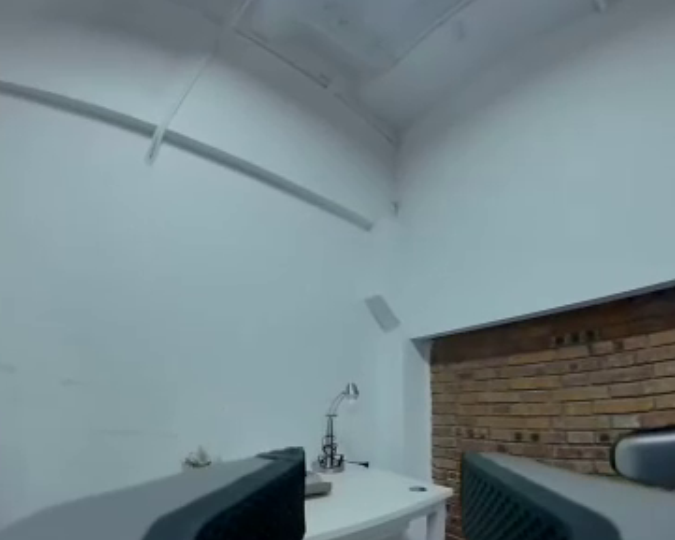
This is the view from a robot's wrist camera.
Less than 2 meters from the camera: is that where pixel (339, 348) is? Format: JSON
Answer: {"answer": true}
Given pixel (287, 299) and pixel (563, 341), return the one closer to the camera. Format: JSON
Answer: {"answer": "pixel (563, 341)"}
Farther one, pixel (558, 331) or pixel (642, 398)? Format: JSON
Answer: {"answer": "pixel (558, 331)"}
